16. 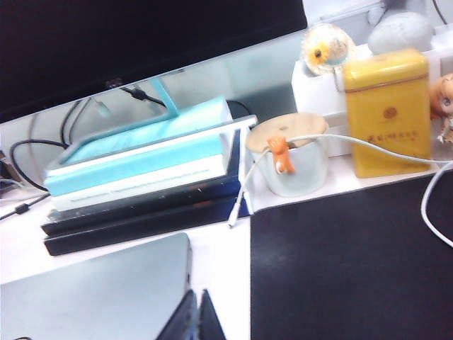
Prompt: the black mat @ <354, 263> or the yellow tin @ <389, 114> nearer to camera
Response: the black mat

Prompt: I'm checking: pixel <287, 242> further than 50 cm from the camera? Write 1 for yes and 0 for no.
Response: 0

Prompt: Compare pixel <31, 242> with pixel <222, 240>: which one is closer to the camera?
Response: pixel <222, 240>

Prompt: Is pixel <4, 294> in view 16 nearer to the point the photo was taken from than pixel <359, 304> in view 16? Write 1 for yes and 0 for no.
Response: 0

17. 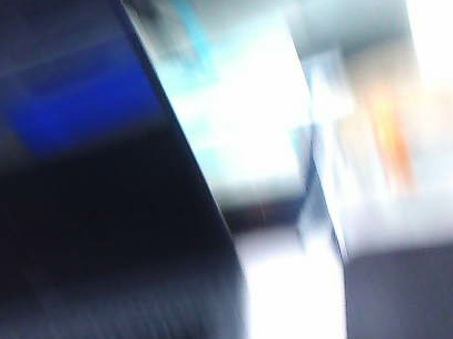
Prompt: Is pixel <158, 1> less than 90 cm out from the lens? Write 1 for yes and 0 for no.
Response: 1

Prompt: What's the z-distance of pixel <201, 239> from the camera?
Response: 43.0 cm

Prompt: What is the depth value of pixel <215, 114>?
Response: 47.5 cm

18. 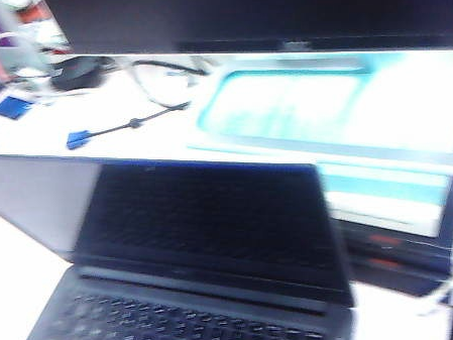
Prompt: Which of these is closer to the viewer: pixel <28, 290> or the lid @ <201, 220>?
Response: the lid @ <201, 220>

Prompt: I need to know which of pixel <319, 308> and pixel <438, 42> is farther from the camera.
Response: pixel <319, 308>

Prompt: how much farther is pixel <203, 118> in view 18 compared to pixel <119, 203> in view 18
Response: 16.5 cm

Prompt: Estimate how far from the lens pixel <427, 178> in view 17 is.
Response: 39.6 cm

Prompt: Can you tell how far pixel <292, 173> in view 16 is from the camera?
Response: 38.7 cm

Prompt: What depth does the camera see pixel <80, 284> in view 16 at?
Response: 35.3 cm

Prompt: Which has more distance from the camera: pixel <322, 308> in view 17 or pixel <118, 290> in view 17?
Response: pixel <118, 290> in view 17

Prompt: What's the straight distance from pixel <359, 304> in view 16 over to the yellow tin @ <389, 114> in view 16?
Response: 21.3 cm

